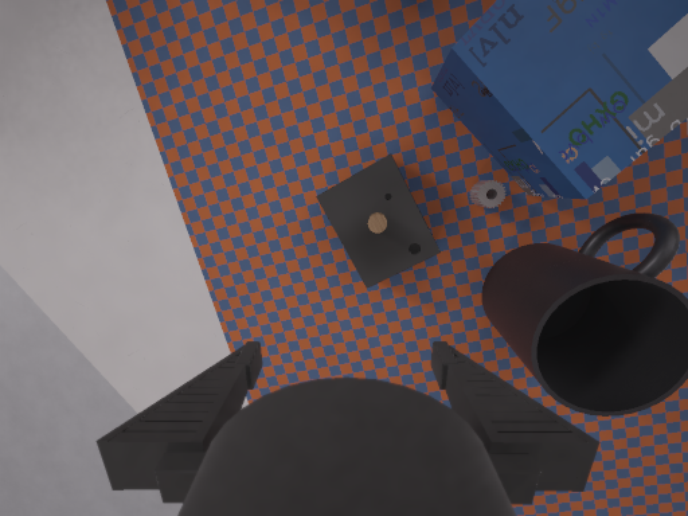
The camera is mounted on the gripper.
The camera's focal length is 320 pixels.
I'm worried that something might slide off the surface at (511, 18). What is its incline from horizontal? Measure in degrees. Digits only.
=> 0
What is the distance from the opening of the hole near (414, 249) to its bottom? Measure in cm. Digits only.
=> 0.5
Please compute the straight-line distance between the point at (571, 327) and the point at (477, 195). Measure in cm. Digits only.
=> 13.9
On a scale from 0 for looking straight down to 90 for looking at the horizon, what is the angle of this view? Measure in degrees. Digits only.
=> 14
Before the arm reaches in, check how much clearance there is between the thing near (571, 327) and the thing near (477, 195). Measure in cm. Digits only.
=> 4.2
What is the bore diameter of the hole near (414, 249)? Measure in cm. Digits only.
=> 0.9
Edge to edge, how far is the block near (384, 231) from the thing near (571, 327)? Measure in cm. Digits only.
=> 5.1
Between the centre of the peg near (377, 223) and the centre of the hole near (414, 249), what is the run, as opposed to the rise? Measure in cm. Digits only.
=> 3.4
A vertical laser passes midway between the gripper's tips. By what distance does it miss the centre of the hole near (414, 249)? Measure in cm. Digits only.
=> 4.6
